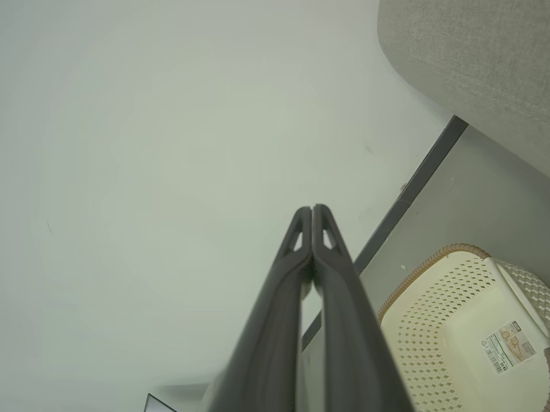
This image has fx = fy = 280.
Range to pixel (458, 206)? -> Approximately 51.1 cm.
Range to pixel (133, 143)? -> Approximately 54.4 cm.
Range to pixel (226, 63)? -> Approximately 46.4 cm.
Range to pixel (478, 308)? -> Approximately 42.9 cm.
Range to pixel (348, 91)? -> Approximately 51.6 cm.
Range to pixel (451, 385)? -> Approximately 44.3 cm.
